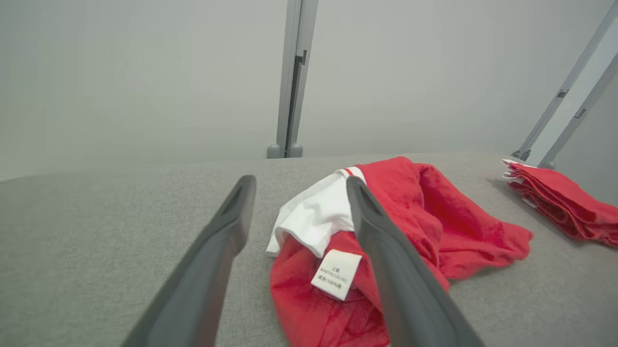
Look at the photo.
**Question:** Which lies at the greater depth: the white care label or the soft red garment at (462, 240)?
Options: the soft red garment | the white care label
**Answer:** the soft red garment

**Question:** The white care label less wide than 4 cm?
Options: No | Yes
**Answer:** Yes

